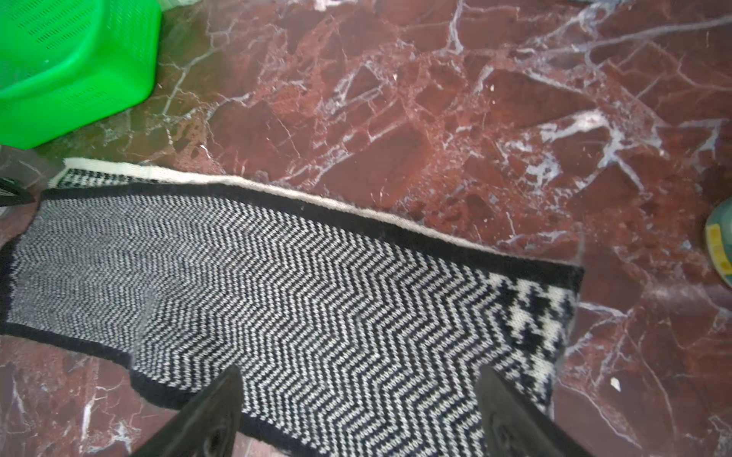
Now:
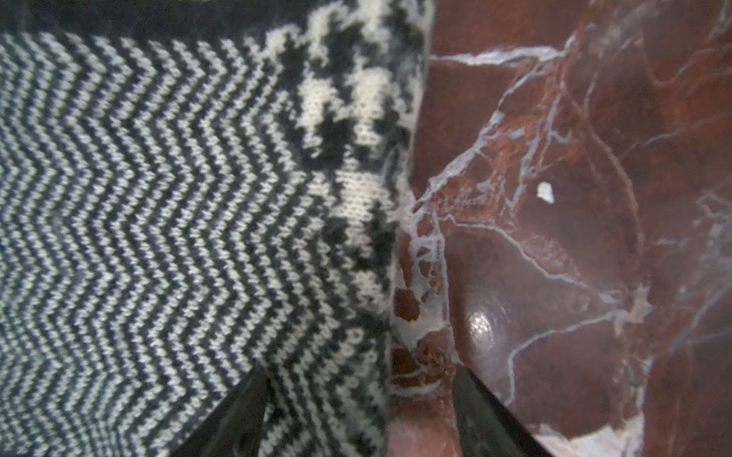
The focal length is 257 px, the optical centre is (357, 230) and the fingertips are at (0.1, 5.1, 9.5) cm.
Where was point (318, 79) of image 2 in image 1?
[523, 310]
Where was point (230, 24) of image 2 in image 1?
[470, 261]
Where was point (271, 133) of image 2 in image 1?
[490, 320]
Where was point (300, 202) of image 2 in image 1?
[506, 360]
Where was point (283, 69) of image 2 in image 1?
[499, 294]
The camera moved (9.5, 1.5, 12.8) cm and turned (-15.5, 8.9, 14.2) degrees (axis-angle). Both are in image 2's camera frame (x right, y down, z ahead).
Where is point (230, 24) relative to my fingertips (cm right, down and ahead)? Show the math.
In image 1: (470, 261)
Lens distortion: small
Without the rotation = (470, 261) rotated by (15.5, -8.9, -14.2) degrees = (422, 169)
Parallax in x = 422 − 230 = 192 px
Pixels from centre = 422 − 357 = 65 px
Depth = (focal length × move right − pixels from centre × move ahead) ÷ parallax = (257 × 9.5 − 65 × 12.8) ÷ 192 = (2441.5 − 832) ÷ 192 = 1609.5 ÷ 192 = 8.4 cm
Right of the camera ≈ -4.2 cm
Down from the camera ≈ -6.3 cm
Offset = (right, down, depth) − fingertips = (-4.2, -6.3, 8.4) − (0.1, 5.1, 9.5) = (-4.3, -11.4, -1.1) cm
Between the fingers? no
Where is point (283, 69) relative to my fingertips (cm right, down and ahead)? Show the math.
In image 1: (499, 294)
Lens distortion: small
Without the rotation = (499, 294) rotated by (15.5, -8.9, -14.2) degrees = (451, 193)
Parallax in x = 451 − 283 = 168 px
Pixels from centre = 451 − 357 = 94 px
Depth = (focal length × move right − pixels from centre × move ahead) ÷ parallax = (257 × 9.5 − 94 × 12.8) ÷ 168 = (2441.5 − 1203.2) ÷ 168 = 1238.3 ÷ 168 = 7.4 cm
Right of the camera ≈ -2.1 cm
Down from the camera ≈ -4.3 cm
Offset = (right, down, depth) − fingertips = (-2.1, -4.3, 7.4) − (0.1, 5.1, 9.5) = (-2.2, -9.4, -2.1) cm
Between the fingers? no
